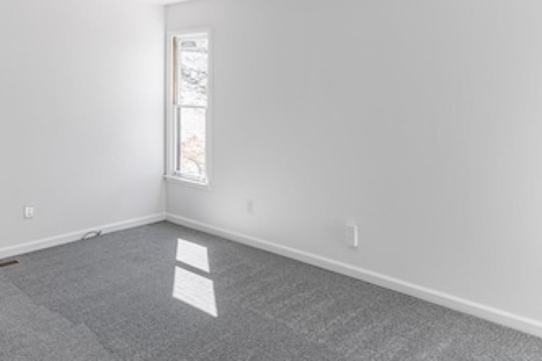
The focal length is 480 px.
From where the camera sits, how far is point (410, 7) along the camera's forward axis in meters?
3.37

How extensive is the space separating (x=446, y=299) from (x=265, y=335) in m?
1.32

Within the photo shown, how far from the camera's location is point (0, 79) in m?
4.00

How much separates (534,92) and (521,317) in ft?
4.57

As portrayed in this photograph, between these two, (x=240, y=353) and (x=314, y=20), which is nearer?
(x=240, y=353)

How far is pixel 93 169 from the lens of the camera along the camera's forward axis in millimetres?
4768

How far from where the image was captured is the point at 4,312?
321 centimetres

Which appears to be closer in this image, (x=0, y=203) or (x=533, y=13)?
(x=533, y=13)

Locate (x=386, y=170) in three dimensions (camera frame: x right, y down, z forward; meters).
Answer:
(0.86, -0.09, 3.67)

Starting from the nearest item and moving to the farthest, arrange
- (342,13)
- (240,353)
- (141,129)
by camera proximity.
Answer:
(240,353)
(342,13)
(141,129)

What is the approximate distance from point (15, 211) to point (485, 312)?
3.84 meters

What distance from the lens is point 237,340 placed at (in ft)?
9.63

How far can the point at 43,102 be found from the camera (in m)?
4.30

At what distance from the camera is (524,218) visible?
10.0ft

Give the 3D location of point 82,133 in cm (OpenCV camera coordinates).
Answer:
(-185, -47, 463)

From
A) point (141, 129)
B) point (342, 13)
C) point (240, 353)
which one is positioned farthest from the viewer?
point (141, 129)

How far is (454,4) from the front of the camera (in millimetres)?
3156

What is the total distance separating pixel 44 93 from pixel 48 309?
6.66 feet

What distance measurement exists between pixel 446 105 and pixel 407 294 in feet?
4.59

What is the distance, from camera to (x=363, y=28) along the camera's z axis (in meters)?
3.63

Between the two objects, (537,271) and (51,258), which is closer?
(537,271)

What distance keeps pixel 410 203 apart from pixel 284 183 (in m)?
1.20

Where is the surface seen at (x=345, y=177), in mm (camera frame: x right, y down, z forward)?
(595, -40, 3923)
